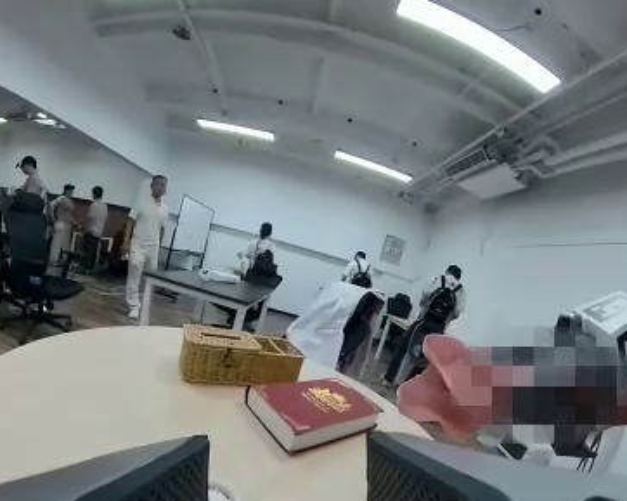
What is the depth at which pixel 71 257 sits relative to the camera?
1.880m

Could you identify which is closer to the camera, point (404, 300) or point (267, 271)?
point (267, 271)

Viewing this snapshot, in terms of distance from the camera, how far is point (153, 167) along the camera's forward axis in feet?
15.936

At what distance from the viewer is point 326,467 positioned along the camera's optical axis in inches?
13.89

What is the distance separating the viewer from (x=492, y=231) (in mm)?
3761

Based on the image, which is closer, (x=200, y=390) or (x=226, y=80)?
(x=200, y=390)

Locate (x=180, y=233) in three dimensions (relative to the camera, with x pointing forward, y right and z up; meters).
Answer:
(4.201, -2.240, 0.360)

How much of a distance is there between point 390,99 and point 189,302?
14.085ft

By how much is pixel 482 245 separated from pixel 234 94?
15.259 feet

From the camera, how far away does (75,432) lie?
0.768 ft

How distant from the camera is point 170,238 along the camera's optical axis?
497.0cm

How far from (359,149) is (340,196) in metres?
1.071

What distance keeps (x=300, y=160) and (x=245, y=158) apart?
1.118 m

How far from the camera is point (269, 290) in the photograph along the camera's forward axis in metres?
2.663

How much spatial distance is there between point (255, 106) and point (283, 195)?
173.5 centimetres

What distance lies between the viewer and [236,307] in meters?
1.698

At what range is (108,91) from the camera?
3075 mm

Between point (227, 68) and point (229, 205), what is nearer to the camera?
point (227, 68)

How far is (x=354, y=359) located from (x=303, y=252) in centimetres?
422.4

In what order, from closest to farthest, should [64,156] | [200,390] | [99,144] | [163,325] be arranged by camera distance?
[200,390], [163,325], [99,144], [64,156]

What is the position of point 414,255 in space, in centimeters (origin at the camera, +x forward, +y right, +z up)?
(555.4, 217.4, -6.6)

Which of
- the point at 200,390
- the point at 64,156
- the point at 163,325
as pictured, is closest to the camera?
the point at 200,390

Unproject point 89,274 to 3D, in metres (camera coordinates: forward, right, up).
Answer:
(3.771, -4.005, -0.255)
